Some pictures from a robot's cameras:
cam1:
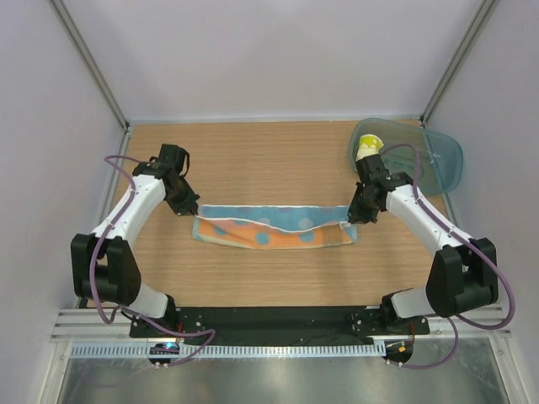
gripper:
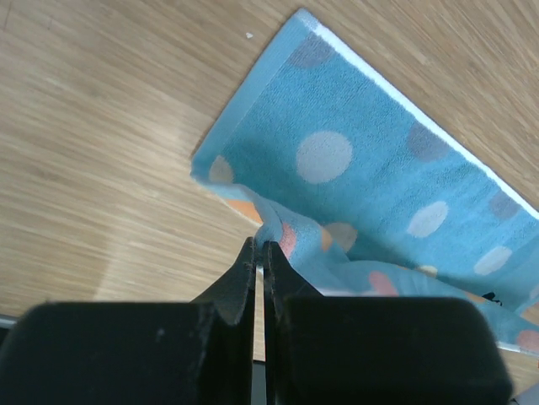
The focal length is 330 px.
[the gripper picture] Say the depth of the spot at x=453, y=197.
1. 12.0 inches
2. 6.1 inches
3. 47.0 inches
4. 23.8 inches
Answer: 1
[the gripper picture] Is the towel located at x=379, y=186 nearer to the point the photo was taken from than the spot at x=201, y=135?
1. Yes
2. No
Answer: 2
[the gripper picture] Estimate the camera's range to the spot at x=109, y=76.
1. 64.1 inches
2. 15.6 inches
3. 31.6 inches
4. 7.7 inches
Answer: 4
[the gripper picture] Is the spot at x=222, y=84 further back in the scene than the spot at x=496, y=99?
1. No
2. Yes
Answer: 1
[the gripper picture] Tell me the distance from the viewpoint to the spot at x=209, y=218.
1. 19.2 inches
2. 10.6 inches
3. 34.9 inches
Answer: 2
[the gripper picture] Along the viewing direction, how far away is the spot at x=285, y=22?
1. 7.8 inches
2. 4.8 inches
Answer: 1
